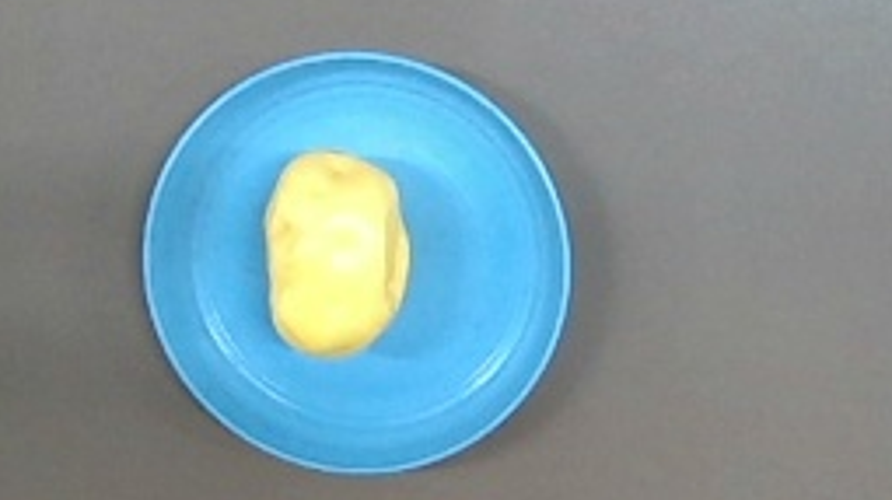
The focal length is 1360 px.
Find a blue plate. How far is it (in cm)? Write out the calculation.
Location: (466, 351)
Edge pixels: (145, 263), (568, 263)
Size in the image = 568 − 145 = 423 px
Real size ≈ 19.9 cm
Depth = focal length × real size / size in the image = 1360 × 19.9 / 423 = 64.0 cm
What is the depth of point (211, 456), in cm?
67.2
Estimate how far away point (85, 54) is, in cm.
64.1
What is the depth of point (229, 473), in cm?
67.3
